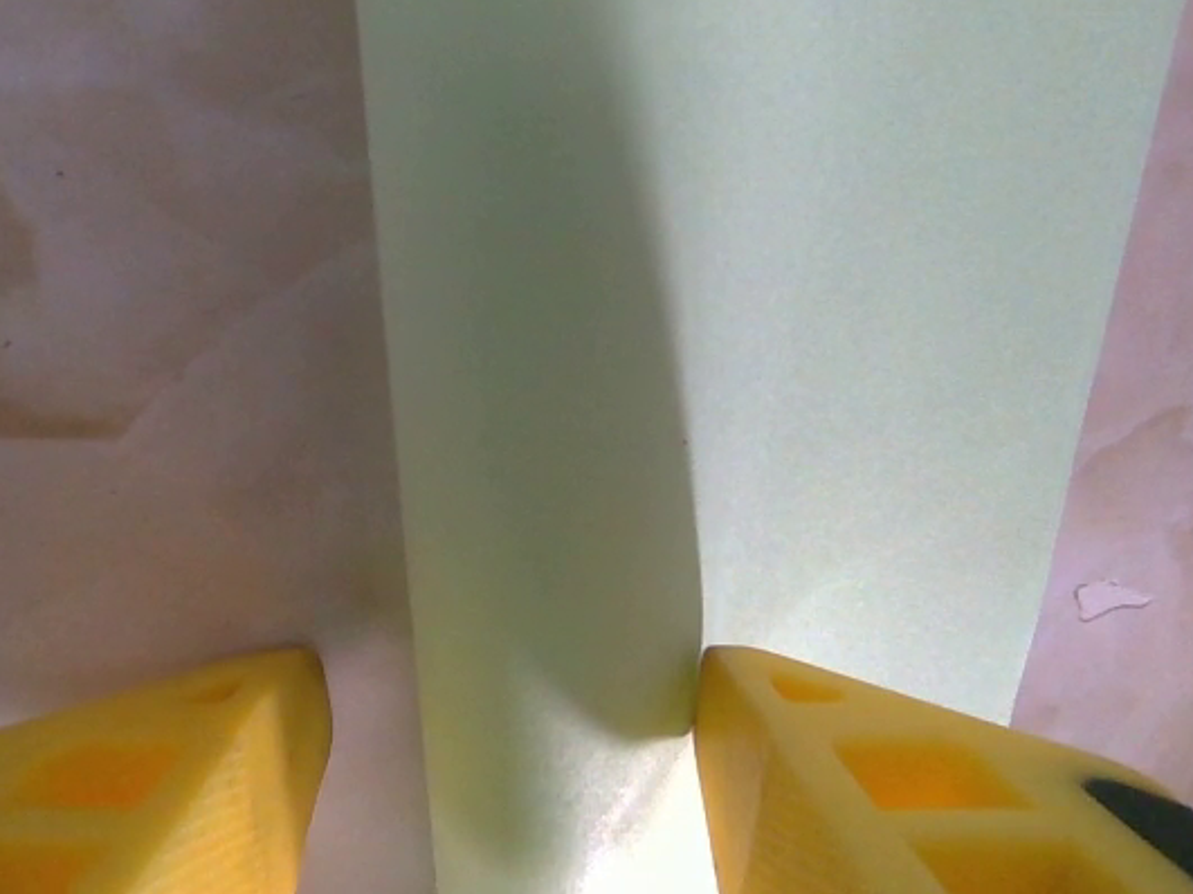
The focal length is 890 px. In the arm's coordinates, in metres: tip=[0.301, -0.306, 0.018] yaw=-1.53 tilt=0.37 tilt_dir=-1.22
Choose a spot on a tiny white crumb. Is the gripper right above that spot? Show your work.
Tiny white crumb: pixel (1099, 598)
Spot straight below the gripper: (494, 668)
Gap right in the image ≈ 0.094 m
Gap up in the image ≈ -0.011 m, ignoring height (the point only appears above the landing spot because of the viewpoint)
Image right, in the arm's axes = (cos(yaw), sin(yaw)) = (cos(-1.53), sin(-1.53)) = (0.041, -0.999)
Image up, in the arm's axes = (-sin(yaw), cos(yaw)) = (0.999, 0.041)
Move = gap right × image right + gap up × image up = 0.094 × (0.041, -0.999) + (-0.011) × (0.999, 0.041) = (-0.007, -0.094) m
New position = tip + move = (0.301, -0.306) + (-0.007, -0.094) = (0.294, -0.400) m
Distance to move = √((-0.007)² + (-0.094)²) = 0.094 m
Lined up (within 0.02 m)? 0.094 ≥ 0.02, so no
